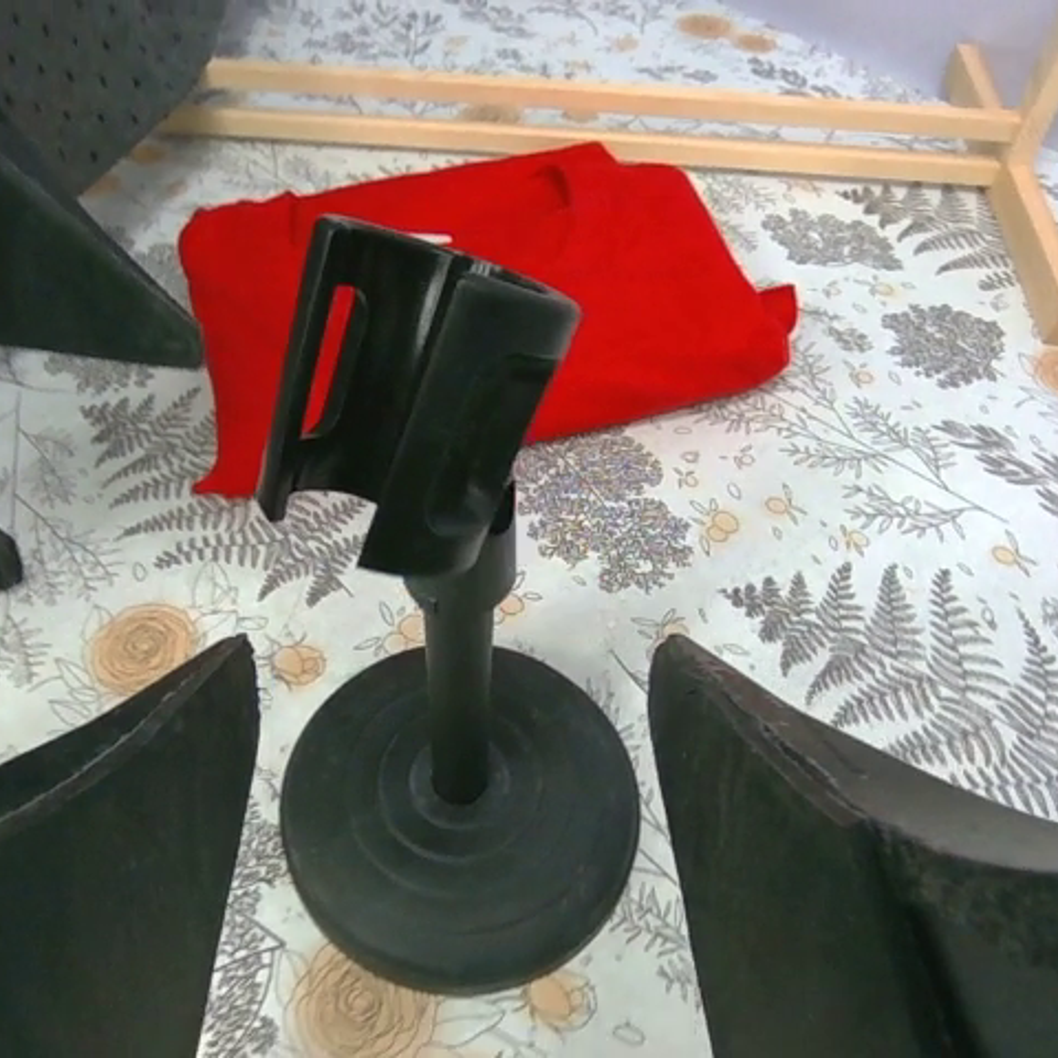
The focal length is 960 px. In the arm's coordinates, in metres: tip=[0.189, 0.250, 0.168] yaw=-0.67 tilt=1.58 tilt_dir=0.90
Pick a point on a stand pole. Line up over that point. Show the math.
Stand pole: pixel (457, 759)
Going straight down, the gripper lands at: (466, 952)
Offset right in the image ≈ -0.002 m
Offset up in the image ≈ 0.041 m
Image right, in the arm's axes = (cos(yaw), sin(yaw)) = (cos(-0.67), sin(-0.67)) = (0.784, -0.621)
Image up, in the arm's axes = (-sin(yaw), cos(yaw)) = (0.621, 0.784)
Move = offset right × image right + offset up × image up = -0.002 × (0.784, -0.621) + 0.041 × (0.621, 0.784) = (0.024, 0.033) m
New position = tip + move = (0.189, 0.250) + (0.024, 0.033) = (0.213, 0.283) m
Distance to move = √(0.024² + 0.033²) = 0.041 m
Already lined up (within 0.02 m)? 0.041 ≥ 0.02, so no
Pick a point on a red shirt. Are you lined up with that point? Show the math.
Red shirt: pixel (574, 219)
Going straight down, the gripper lands at: (466, 952)
Offset right in the image ≈ 0.056 m
Offset up in the image ≈ 0.332 m
Image right, in the arm's axes = (cos(yaw), sin(yaw)) = (cos(-0.67), sin(-0.67)) = (0.784, -0.621)
Image up, in the arm's axes = (-sin(yaw), cos(yaw)) = (0.621, 0.784)
Move = offset right × image right + offset up × image up = 0.056 × (0.784, -0.621) + 0.332 × (0.621, 0.784) = (0.250, 0.226) m
New position = tip + move = (0.189, 0.250) + (0.250, 0.226) = (0.439, 0.476) m
Distance to move = √(0.250² + 0.226²) = 0.337 m
Lined up (within 0.02 m)? 0.337 ≥ 0.02, so no
